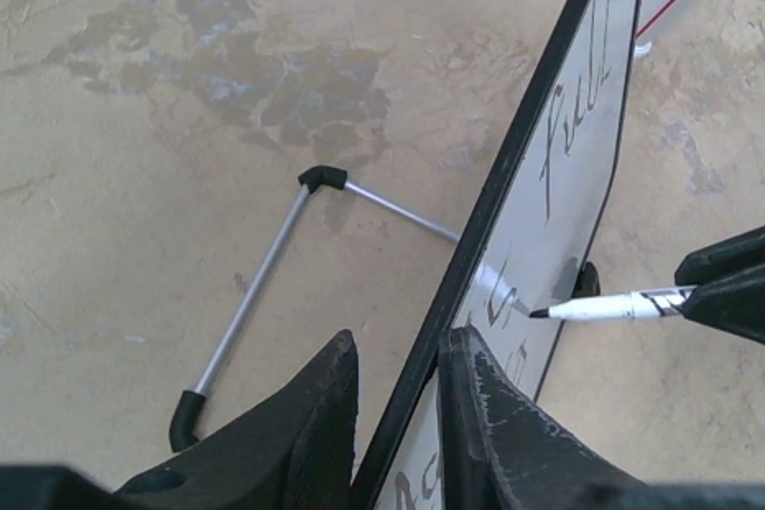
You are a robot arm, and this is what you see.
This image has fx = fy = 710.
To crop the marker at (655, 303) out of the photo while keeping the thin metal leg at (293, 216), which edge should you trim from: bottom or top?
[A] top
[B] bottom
B

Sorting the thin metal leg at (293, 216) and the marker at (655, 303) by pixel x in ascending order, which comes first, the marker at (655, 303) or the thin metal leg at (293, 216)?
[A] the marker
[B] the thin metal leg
B

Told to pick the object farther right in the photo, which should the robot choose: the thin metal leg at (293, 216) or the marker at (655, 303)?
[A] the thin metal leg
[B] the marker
B

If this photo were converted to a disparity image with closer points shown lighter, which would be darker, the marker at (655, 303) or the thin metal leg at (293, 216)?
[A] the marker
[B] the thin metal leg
B

